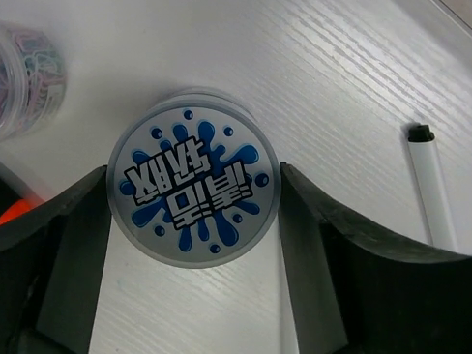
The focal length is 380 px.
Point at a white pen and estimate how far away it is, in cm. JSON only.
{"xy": [431, 181], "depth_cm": 20.7}
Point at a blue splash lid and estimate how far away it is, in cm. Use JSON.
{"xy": [192, 189], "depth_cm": 13.7}
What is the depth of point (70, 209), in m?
0.099
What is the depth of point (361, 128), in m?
0.206
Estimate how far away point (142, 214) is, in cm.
13.9
